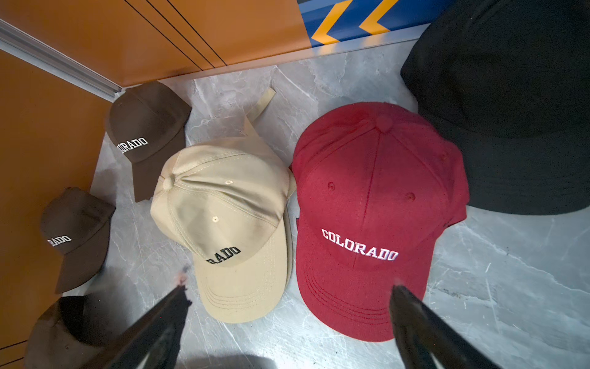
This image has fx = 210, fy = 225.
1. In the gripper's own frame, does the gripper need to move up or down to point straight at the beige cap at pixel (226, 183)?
down
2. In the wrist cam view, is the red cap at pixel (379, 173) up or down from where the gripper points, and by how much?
0.4 in up
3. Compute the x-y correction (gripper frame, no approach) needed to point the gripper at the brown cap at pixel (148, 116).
10.8 in left and 0.5 in up
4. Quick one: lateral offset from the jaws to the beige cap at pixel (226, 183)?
3.1 in left
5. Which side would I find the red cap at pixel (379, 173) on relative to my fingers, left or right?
right
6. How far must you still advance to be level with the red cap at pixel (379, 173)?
about 4.1 in
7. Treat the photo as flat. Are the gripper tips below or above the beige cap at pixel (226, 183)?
below
